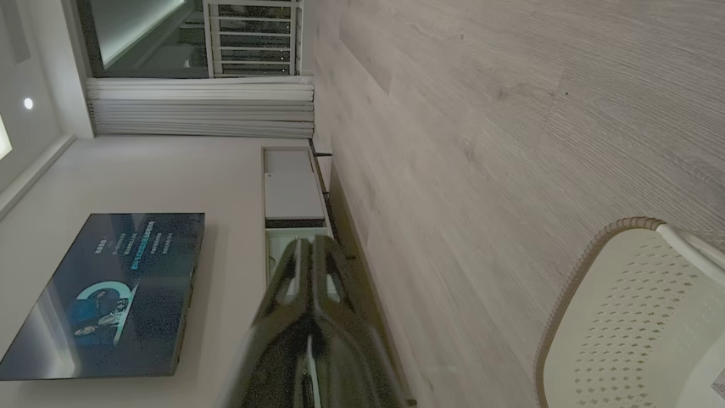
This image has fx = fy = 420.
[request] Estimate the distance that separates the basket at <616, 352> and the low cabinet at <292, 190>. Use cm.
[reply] 201.9 cm
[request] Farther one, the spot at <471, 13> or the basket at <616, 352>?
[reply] the spot at <471, 13>
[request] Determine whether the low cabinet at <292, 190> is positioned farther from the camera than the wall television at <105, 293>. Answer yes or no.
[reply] yes
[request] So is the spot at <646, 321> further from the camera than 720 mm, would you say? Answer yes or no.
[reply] no
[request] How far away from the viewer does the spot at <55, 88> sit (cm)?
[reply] 368.7 cm
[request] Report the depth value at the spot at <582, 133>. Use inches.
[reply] 27.3 in
